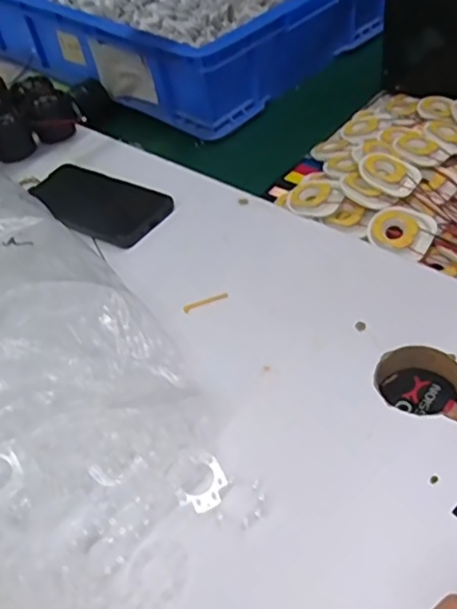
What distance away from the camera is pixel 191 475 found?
1.244ft

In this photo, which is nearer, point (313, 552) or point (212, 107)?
point (313, 552)

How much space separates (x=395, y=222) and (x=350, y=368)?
0.17 metres

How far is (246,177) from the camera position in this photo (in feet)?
2.68

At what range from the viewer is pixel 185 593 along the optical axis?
33.3 cm

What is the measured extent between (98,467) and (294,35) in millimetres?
650

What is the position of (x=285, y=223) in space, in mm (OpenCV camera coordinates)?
(55, -78, 574)

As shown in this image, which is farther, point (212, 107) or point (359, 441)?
point (212, 107)

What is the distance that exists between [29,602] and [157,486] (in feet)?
0.32

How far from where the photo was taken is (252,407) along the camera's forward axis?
1.369 ft

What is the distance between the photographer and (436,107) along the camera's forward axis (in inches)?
27.15

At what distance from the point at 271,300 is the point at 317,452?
15.6 cm

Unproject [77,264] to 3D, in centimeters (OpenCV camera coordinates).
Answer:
(-11.9, -3.1, 47.9)

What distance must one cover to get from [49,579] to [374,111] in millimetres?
618

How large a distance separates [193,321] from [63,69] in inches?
25.56

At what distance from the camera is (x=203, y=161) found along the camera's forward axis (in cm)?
78.7

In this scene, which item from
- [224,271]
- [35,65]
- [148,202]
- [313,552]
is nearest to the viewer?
[313,552]

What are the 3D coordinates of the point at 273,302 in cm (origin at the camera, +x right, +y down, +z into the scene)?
(3.8, -0.1, 49.8)

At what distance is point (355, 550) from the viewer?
0.34 meters

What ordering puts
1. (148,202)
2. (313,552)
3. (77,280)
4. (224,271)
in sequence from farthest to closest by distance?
1. (148,202)
2. (224,271)
3. (77,280)
4. (313,552)

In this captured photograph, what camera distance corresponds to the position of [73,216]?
24.15 inches

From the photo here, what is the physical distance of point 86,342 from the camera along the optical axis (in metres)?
0.41

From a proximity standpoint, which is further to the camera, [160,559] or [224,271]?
[224,271]
